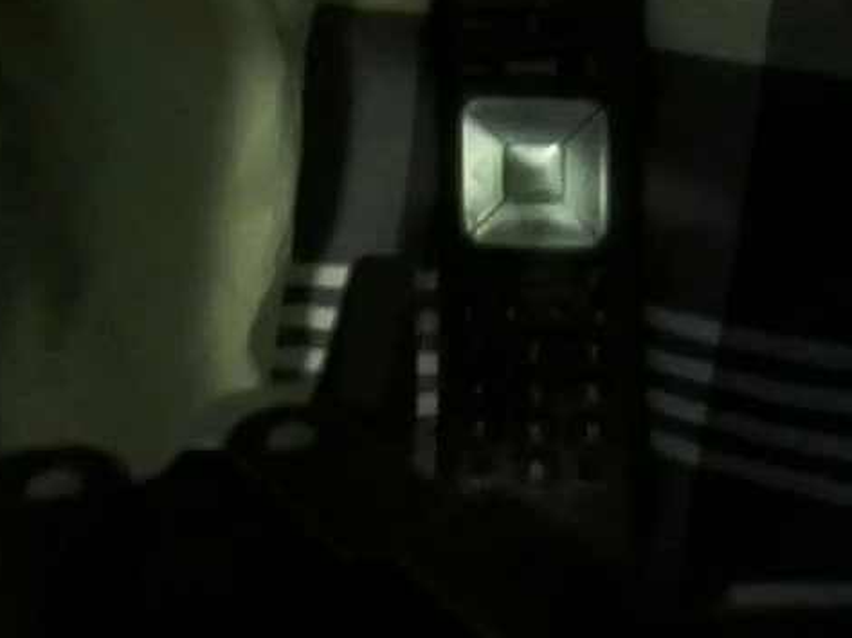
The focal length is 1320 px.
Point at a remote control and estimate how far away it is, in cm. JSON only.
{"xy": [534, 9], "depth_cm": 29.0}
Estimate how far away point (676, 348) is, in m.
0.302
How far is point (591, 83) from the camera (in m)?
0.292
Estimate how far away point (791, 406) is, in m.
0.298
